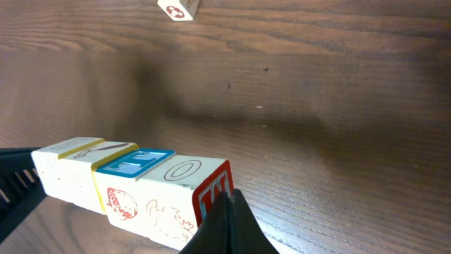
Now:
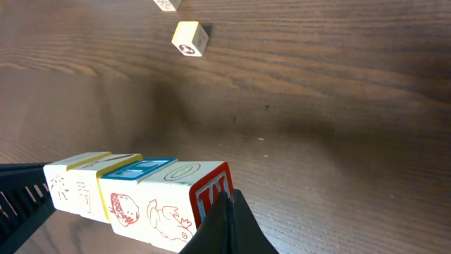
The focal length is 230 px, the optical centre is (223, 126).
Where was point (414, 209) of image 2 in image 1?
[444, 179]
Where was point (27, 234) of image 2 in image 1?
moved
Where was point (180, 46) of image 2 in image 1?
[167, 8]
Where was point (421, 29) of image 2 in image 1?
out of view
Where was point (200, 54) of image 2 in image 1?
[191, 18]
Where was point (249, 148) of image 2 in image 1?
[246, 118]
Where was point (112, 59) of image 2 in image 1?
[99, 32]
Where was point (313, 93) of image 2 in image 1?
[319, 50]
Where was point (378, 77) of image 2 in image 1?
[398, 26]
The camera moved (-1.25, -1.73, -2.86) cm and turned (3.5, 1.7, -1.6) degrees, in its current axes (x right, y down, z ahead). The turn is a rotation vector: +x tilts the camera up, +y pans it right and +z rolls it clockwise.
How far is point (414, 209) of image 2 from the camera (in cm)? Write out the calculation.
Same point in image 1: (444, 179)
Lens distortion: small
With the camera's turn undone = (444, 179) rotated by (-3.5, -1.7, 1.6) degrees = (433, 198)
Shift in x = 433 - 414 = 19 px
Pixels from centre = 433 - 223 = 210 px
Depth = (focal length · move right - pixels from centre · move ahead) / shift = (230 · (-1.25) - 210 · (-2.86)) / 19 = (-287.5 - (-600.6)) / 19 = 313.1 / 19 = 16.5 cm
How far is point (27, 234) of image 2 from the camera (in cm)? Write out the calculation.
Same point in image 1: it moved, so can't triangulate
Depth ≈ 15.0 cm
